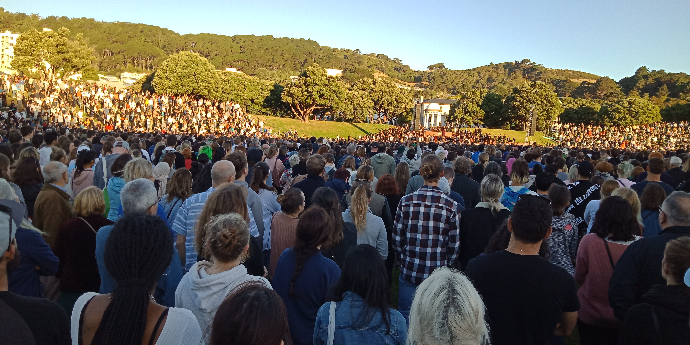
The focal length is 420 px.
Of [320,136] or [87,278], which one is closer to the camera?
[87,278]

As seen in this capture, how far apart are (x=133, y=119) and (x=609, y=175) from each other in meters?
25.8

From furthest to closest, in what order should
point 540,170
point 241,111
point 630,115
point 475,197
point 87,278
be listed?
1. point 630,115
2. point 241,111
3. point 540,170
4. point 475,197
5. point 87,278

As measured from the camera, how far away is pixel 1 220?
1.75 m

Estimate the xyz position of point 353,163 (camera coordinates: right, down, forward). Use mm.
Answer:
(149, -158, 7141)

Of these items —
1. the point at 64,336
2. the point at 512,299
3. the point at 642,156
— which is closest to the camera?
the point at 64,336

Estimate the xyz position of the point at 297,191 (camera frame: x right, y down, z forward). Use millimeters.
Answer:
(-429, 174, 3857)

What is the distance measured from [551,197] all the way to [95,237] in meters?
4.00

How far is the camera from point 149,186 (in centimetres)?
321

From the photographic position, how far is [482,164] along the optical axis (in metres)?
8.33

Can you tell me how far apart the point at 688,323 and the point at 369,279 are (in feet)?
5.06

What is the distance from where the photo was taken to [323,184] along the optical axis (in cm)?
559

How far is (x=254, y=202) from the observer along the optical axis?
14.1 feet

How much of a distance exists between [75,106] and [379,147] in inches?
907

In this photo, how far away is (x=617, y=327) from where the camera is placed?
10.4 feet

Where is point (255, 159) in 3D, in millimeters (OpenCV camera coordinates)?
(-1339, -192, 6355)

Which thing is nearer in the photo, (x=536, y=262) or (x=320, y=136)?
(x=536, y=262)

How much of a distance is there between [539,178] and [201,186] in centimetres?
414

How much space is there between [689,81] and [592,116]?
32.2m

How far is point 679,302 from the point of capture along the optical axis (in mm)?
2076

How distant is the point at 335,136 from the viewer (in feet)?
141

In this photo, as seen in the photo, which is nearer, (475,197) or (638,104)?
(475,197)

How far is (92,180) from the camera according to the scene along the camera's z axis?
5.73 m
